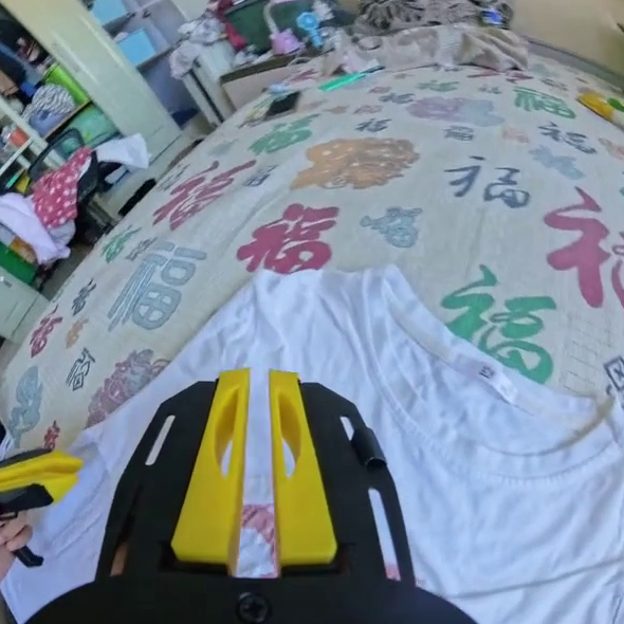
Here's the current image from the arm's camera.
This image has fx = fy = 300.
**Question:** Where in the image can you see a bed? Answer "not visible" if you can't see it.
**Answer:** (384, 171)

